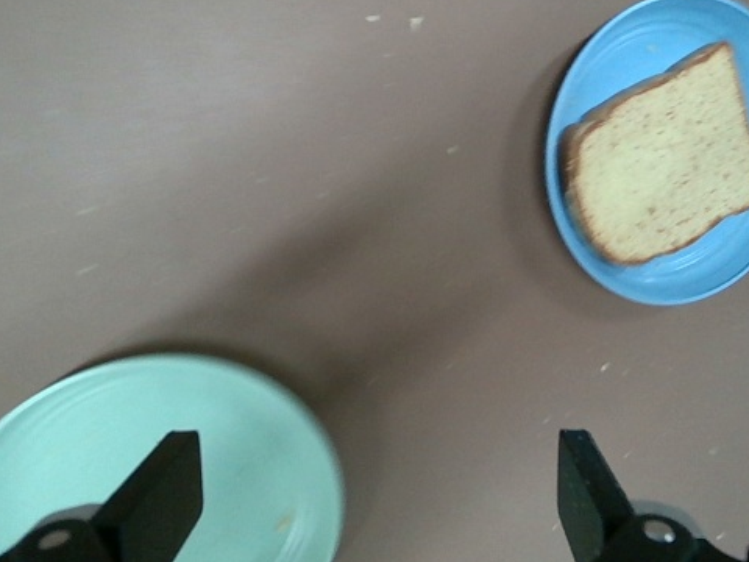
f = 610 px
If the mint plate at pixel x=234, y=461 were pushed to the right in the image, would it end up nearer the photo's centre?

Yes.

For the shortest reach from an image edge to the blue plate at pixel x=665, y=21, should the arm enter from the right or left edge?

Right.

